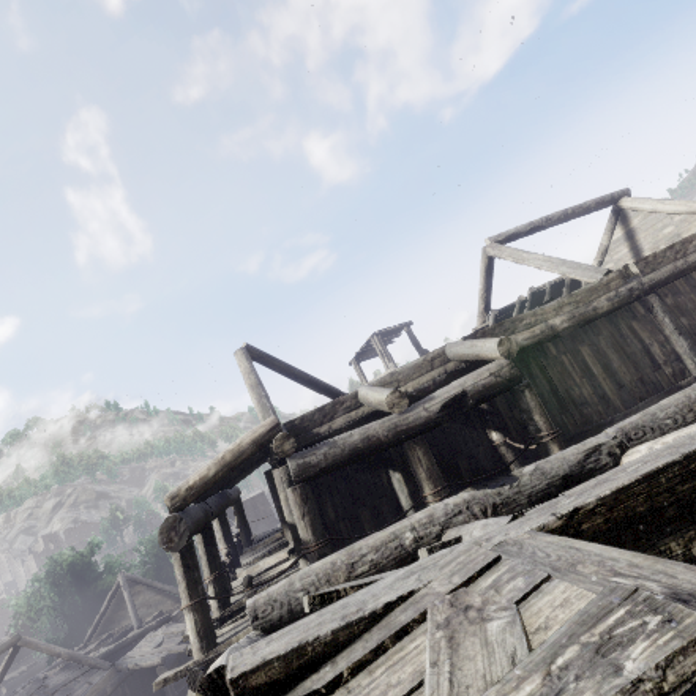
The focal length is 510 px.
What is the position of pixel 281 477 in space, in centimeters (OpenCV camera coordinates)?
(-150, 286, 1088)

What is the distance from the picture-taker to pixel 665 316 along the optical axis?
1264 cm

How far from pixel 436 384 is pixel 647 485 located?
809 centimetres

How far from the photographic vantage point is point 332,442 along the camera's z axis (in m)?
9.10

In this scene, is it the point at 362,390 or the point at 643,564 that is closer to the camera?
the point at 643,564

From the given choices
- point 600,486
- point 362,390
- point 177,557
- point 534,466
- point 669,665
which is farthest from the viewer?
point 362,390

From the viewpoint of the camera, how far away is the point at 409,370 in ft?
38.9

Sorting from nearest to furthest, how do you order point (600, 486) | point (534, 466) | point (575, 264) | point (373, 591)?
point (373, 591), point (600, 486), point (534, 466), point (575, 264)

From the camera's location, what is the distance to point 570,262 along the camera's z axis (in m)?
14.6

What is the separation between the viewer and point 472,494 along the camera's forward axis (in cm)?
563

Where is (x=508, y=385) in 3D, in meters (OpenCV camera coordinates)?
(2.85, 0.72, 9.59)

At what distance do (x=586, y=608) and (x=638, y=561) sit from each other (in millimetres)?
597

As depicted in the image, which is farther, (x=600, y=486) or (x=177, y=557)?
(x=177, y=557)

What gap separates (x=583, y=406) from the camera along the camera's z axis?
39.3 ft

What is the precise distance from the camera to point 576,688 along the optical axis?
5.50ft

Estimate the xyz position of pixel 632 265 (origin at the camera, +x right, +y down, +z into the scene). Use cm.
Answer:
(675, -194, 1315)

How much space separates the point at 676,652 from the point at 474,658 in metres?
0.89

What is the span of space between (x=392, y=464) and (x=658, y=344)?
6.81m

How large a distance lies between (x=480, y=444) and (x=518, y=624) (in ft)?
31.1

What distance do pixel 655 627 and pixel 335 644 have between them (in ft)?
6.33

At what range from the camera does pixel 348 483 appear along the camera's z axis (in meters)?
11.1

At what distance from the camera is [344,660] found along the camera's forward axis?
2914 millimetres

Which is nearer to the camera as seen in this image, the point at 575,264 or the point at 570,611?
the point at 570,611
